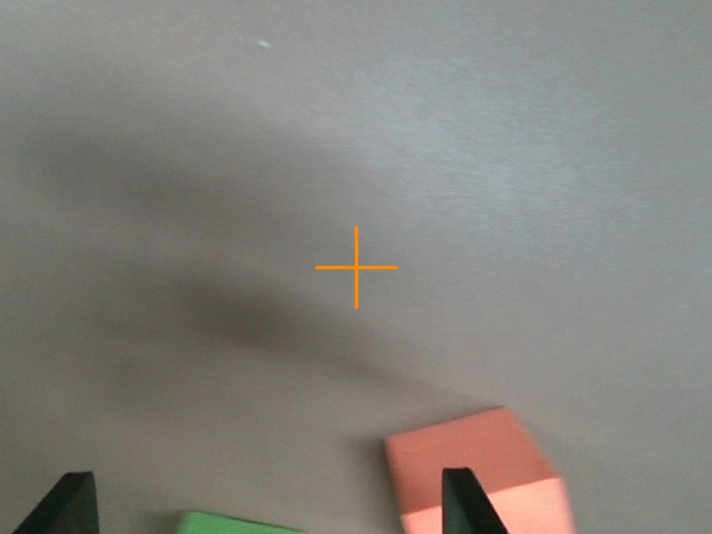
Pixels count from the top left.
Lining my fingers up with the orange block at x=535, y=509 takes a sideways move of 0.09 m right.
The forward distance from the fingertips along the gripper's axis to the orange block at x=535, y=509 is 0.04 m.
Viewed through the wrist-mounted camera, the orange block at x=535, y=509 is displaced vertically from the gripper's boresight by 0.03 m down.
